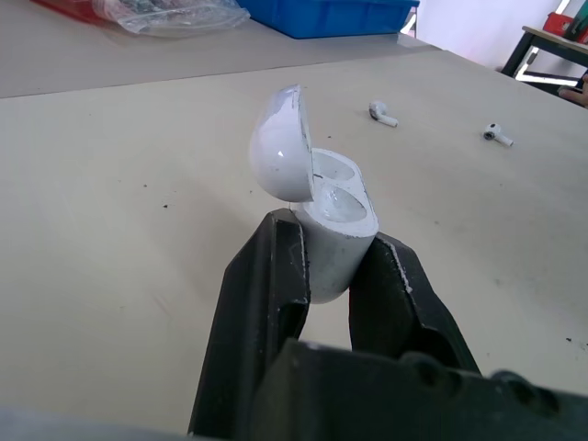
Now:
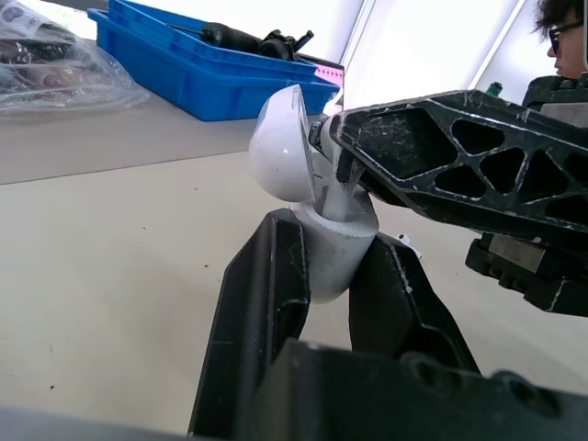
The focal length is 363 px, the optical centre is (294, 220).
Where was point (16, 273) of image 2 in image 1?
[198, 133]
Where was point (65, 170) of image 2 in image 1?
[203, 72]
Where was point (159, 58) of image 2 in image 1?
out of view
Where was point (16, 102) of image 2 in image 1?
[157, 20]
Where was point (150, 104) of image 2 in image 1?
[247, 25]
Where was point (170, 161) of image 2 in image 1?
[278, 68]
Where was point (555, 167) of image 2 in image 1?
moved
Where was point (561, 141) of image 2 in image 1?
out of view
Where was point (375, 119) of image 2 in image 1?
moved
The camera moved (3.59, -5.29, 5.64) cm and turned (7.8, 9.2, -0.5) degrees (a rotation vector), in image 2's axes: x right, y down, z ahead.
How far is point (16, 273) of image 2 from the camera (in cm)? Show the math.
In image 1: (198, 133)
Lens distortion: small
With the camera's turn undone = (198, 133) rotated by (-7.8, -9.2, 0.5) degrees = (136, 179)
Shift in x = 136 − 16 = 120 px
Pixels from centre = 136 − 294 = -158 px
Depth = (focal length × move right − pixels from centre × move ahead) ÷ shift = (363 × 3.59 − (-158) × 5.64) ÷ 120 = (1303.17 − (-891.12)) ÷ 120 = 2194.29 ÷ 120 = 18.3 cm
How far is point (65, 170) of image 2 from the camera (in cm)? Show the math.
In image 1: (203, 72)
Lens distortion: small
With the camera's turn undone = (203, 72) rotated by (-7.8, -9.2, 0.5) degrees = (145, 120)
Shift in x = 145 − 65 = 80 px
Pixels from centre = 145 − 294 = -149 px
Depth = (focal length × move right − pixels from centre × move ahead) ÷ shift = (363 × 3.59 − (-149) × 5.64) ÷ 80 = (1303.17 − (-840.36)) ÷ 80 = 2143.53 ÷ 80 = 26.8 cm
